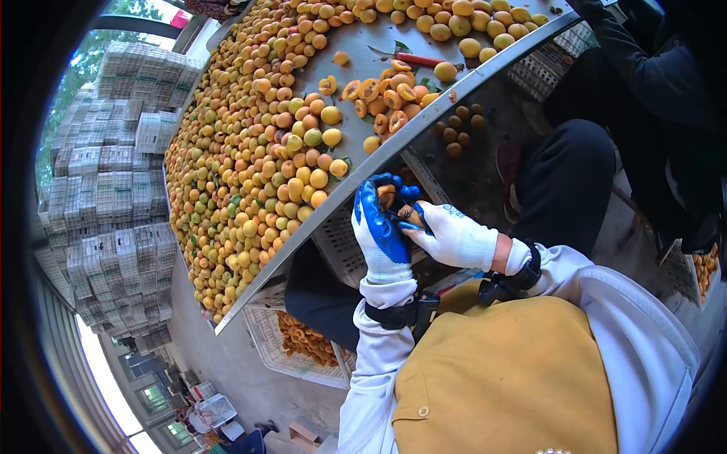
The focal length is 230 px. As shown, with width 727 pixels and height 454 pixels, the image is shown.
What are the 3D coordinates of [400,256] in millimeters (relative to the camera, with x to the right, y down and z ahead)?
(24, 37, 314)

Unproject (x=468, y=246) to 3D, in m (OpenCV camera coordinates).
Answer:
(0.107, 0.022, 0.276)

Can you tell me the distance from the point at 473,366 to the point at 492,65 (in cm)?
42.1

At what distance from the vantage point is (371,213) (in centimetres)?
30.2

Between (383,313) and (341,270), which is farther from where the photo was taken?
(341,270)

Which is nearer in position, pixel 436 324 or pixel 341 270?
pixel 436 324

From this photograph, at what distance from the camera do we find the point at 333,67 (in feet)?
1.44

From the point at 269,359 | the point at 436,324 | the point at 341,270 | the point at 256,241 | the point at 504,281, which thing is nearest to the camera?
the point at 504,281

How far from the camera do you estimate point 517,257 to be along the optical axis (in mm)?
255

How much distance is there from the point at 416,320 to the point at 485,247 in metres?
0.15

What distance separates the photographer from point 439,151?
29.34 inches

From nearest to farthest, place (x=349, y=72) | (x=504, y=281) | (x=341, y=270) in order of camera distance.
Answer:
(x=504, y=281), (x=349, y=72), (x=341, y=270)

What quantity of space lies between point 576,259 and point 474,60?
378 mm

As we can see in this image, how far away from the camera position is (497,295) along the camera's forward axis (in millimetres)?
278

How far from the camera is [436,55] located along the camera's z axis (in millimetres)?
350

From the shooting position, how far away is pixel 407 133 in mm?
346

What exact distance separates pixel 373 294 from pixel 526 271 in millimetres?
209

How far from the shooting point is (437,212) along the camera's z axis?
294 mm

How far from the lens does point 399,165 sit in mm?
763

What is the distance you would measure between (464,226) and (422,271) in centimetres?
57.0

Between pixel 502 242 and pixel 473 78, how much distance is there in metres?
0.26

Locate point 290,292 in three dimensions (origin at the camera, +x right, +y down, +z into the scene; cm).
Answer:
(-23.2, 16.0, 54.1)
